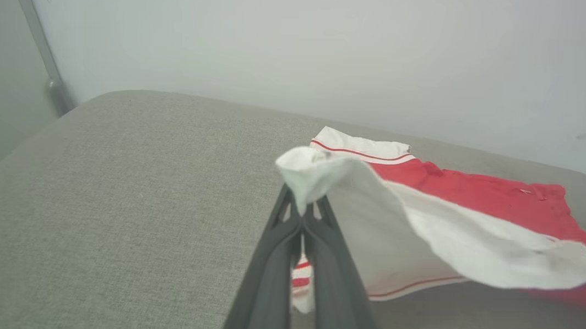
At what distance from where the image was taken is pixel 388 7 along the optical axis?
0.538m

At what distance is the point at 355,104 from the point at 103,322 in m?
0.620

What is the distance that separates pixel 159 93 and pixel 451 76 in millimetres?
633

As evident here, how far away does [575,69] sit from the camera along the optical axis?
55.6cm

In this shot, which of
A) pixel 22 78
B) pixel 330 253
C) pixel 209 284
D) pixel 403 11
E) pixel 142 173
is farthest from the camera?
pixel 22 78

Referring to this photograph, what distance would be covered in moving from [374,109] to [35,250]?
65.5cm

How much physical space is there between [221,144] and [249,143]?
4.0cm

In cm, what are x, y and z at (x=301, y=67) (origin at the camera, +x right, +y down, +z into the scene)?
(2.0, -23.0, 63.7)

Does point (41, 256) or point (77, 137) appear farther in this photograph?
point (77, 137)

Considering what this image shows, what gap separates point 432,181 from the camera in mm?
392

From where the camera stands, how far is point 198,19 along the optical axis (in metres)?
0.601

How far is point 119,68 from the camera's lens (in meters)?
0.698

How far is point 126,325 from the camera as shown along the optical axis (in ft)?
0.717

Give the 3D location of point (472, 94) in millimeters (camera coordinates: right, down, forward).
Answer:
(441, -173, 626)

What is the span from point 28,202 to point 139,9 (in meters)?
0.493

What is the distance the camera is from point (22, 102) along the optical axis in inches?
25.67

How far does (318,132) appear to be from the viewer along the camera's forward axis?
1.549 feet

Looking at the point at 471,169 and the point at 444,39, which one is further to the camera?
the point at 444,39

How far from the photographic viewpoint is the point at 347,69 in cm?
62.5

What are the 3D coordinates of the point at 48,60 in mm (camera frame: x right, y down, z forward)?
(-606, -257, 688)

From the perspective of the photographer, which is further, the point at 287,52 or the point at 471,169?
the point at 287,52

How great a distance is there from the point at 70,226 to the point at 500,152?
929 millimetres

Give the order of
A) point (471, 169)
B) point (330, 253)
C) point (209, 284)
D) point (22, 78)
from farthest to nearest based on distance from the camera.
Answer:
point (22, 78) → point (471, 169) → point (209, 284) → point (330, 253)
